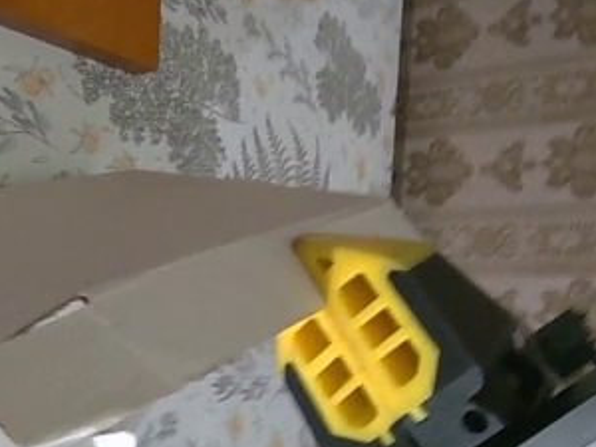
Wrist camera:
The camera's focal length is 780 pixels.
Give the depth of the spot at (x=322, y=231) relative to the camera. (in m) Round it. 0.25 meters
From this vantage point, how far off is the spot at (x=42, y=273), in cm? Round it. 17 centimeters
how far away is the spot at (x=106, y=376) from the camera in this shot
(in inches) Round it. 6 inches
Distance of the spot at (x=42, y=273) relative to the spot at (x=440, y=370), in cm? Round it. 10 centimeters
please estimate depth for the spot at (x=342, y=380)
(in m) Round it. 0.22 meters
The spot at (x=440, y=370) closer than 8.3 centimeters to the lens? no
